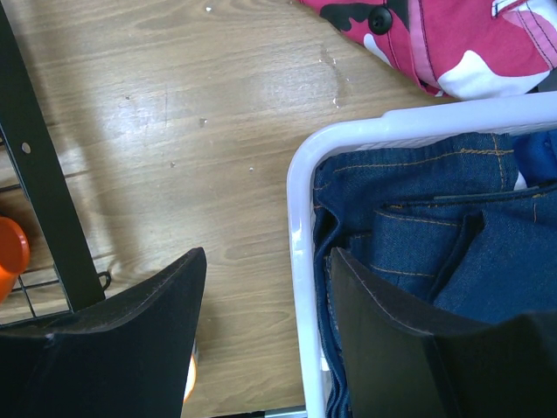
Operator: Order the spot at 365,17 and the spot at 164,365 by distance to the camera: which is closest?
Robot: spot at 164,365
Operator: Order the spot at 255,310 and the spot at 100,404 by distance to the camera: which is closest?
Robot: spot at 100,404
Operator: Order the spot at 443,59 and the spot at 218,400 by distance to the camera: which is closest?
Robot: spot at 443,59
